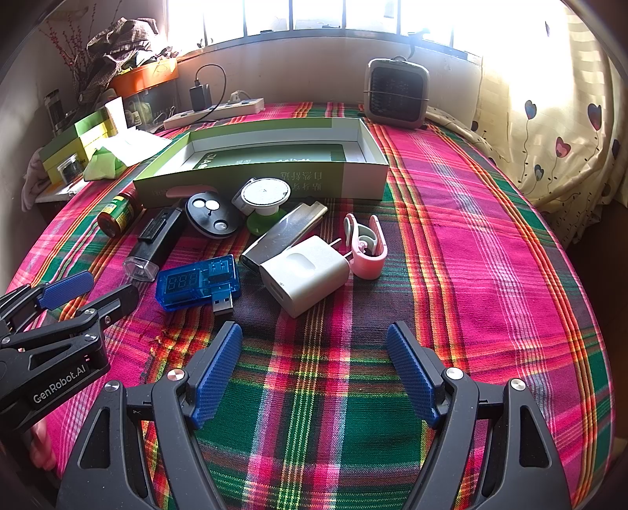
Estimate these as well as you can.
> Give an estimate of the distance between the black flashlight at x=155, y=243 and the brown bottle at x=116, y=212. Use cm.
8.1
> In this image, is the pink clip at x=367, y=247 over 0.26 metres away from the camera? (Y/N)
N
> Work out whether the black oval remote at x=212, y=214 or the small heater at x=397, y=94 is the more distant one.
small heater
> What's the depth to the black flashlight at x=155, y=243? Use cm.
14.9
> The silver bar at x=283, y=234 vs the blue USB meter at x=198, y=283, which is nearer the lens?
blue USB meter
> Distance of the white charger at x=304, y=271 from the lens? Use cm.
12.7
